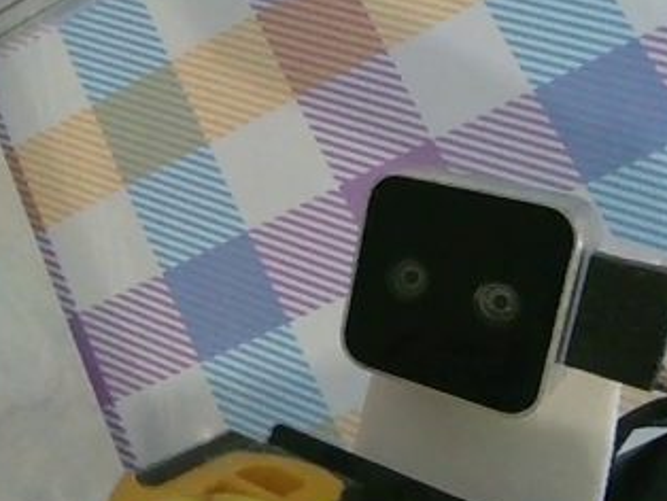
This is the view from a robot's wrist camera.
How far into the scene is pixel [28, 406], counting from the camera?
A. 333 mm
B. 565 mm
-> B
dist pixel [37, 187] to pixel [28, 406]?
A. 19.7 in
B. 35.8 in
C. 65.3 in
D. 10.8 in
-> D
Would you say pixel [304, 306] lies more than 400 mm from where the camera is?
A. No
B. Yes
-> B
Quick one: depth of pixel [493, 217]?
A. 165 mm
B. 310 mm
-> A
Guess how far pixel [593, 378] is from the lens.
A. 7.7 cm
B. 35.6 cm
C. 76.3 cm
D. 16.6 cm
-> D
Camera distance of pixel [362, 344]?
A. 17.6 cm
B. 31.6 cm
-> A
